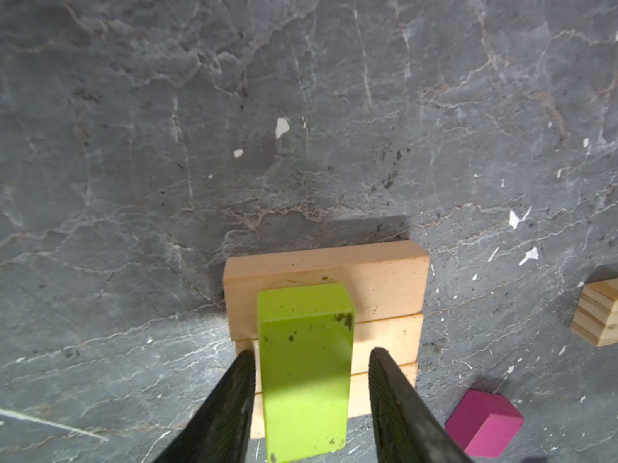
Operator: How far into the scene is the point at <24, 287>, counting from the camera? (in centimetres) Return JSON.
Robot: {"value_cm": 8.9}
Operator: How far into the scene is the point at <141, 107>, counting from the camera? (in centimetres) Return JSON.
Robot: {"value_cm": 7.6}
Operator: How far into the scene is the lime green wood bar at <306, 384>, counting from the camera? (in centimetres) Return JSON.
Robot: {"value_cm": 8.8}
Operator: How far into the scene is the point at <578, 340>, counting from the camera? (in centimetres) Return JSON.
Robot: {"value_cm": 16.0}
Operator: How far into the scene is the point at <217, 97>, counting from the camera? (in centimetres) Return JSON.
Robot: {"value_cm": 7.9}
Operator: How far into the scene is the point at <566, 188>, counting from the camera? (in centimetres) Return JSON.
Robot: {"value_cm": 11.7}
